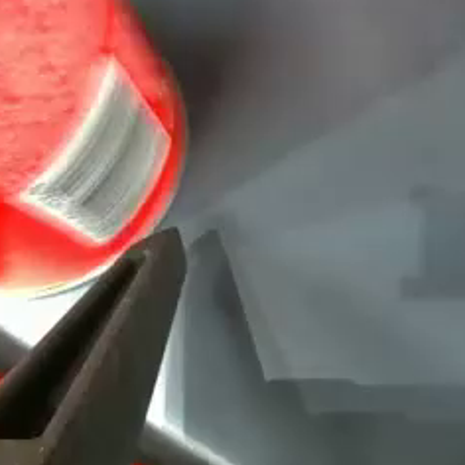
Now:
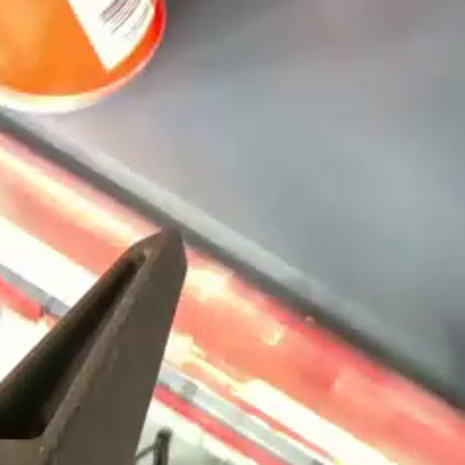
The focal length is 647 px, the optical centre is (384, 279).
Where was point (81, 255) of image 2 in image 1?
out of view
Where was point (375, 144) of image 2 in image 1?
[407, 299]
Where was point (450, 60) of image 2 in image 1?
out of view
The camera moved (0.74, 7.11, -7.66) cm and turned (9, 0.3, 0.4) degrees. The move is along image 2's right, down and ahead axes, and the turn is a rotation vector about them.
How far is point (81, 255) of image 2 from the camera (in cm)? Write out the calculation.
Same point in image 1: out of view, so can't triangulate
Estimated depth ≈ 19.6 cm
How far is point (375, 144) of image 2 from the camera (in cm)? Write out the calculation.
Same point in image 1: (407, 299)
Lens distortion: small
With the camera's turn undone = (407, 299) rotated by (-9, -0.3, -0.4) degrees = (404, 402)
Parallax in y = 402 - 144 = 258 px
Pixels from centre = 402 - 279 = 123 px
Depth = (focal length * move down - pixels from centre * move ahead) / parallax = (647 * 7.11 - 123 * (-7.66)) / 258 = (4600.17 - (-942.18)) / 258 = 5542.35 / 258 = 21.5 cm
